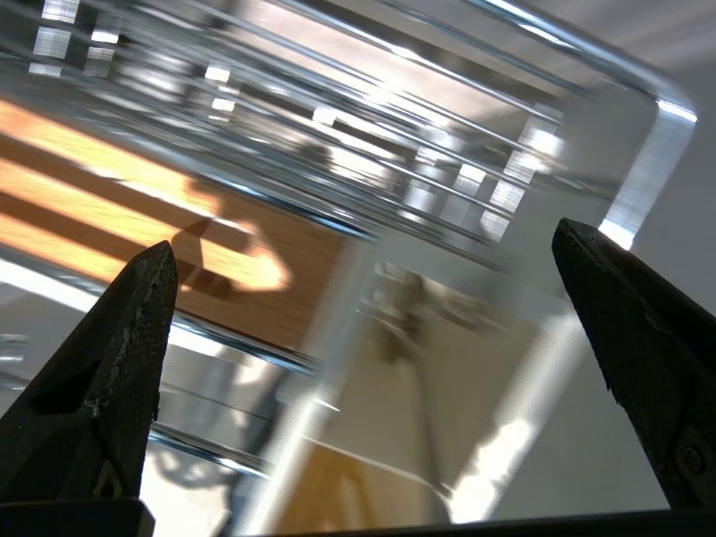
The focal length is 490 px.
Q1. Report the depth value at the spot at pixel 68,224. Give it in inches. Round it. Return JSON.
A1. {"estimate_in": 6}

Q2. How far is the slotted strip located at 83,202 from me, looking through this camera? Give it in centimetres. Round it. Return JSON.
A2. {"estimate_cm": 15}

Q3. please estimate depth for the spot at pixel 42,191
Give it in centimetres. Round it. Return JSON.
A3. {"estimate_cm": 16}

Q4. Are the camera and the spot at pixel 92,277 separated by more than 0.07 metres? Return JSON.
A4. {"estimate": true}

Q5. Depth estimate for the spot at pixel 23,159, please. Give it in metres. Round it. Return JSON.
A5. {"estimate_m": 0.15}

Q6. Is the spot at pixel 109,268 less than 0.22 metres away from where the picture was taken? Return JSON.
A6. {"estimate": true}

